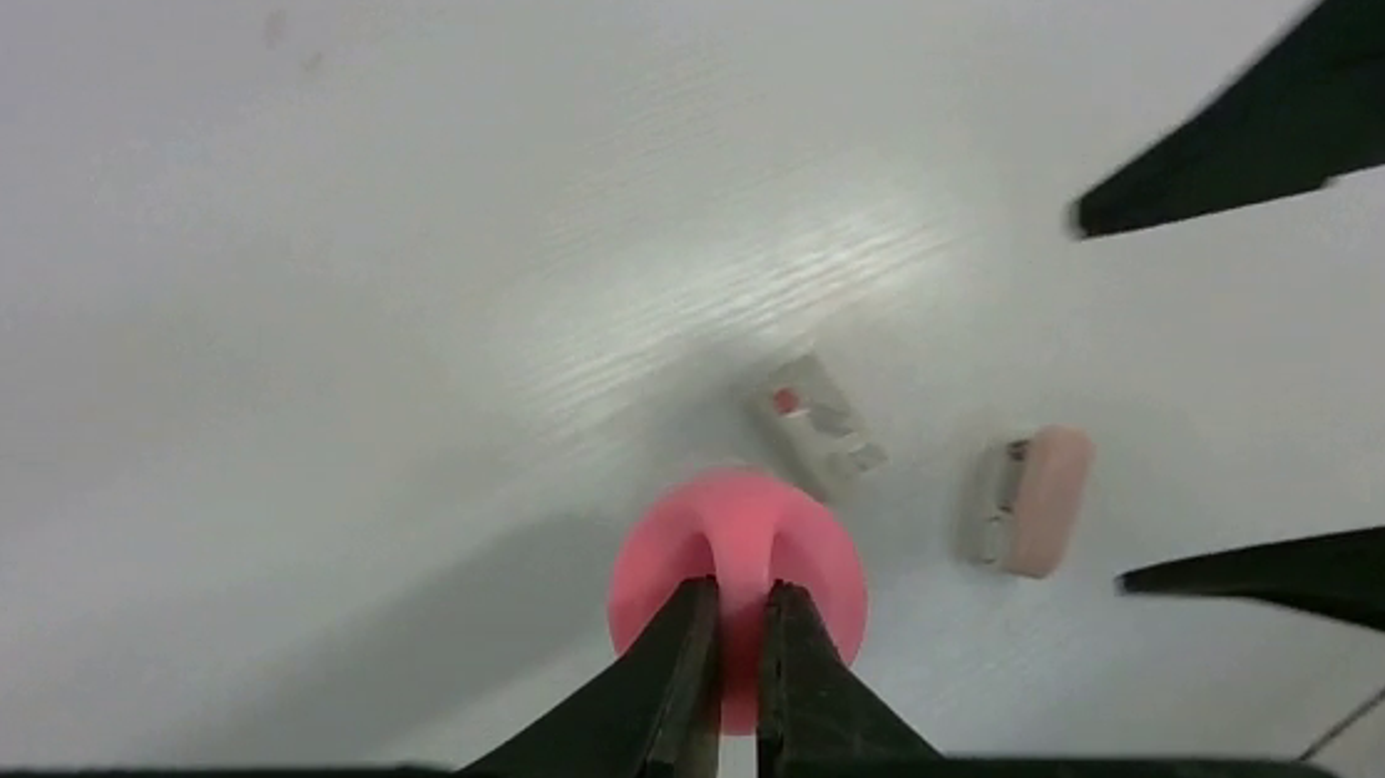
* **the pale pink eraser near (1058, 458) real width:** 2.7 cm
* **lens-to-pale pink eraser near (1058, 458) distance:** 40.2 cm
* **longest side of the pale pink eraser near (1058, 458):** 6.2 cm
